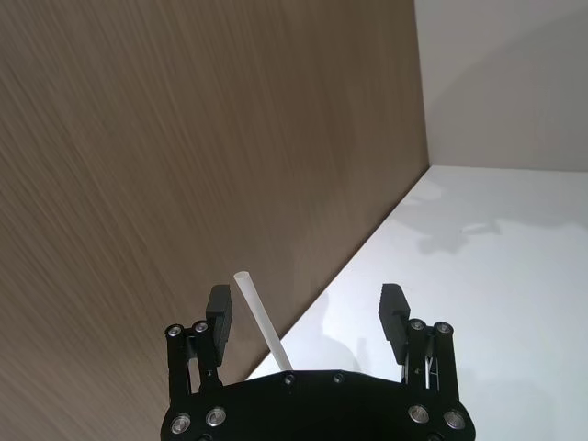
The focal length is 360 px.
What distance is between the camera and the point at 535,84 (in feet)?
1.796

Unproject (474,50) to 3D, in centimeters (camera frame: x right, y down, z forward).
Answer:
(29.0, -27.4, 57.2)

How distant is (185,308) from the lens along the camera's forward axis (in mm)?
331

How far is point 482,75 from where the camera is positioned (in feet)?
1.912

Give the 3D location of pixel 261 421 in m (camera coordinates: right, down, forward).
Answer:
(-0.010, 0.065, 0.117)

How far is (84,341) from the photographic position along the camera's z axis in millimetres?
266

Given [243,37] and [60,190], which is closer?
[60,190]

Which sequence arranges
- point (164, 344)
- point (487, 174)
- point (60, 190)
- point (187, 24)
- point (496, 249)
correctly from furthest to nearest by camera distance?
point (487, 174)
point (496, 249)
point (164, 344)
point (187, 24)
point (60, 190)

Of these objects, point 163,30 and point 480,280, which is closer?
point 163,30

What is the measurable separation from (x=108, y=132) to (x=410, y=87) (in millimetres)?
509

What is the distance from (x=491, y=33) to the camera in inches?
21.51

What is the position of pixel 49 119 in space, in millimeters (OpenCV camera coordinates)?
(-156, -66, 229)

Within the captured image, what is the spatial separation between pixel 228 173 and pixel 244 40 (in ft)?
0.407

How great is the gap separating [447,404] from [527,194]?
1.831ft

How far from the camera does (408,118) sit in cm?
62.2

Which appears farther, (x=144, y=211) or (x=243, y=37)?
(x=243, y=37)

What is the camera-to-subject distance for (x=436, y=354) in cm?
14.7

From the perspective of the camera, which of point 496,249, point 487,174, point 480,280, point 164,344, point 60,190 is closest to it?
point 60,190

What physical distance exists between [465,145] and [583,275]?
1.072 feet

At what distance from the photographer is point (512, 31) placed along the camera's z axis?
0.530m

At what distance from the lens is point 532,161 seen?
0.607 meters

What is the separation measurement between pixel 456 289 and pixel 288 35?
1.146 feet

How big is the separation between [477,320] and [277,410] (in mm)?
344
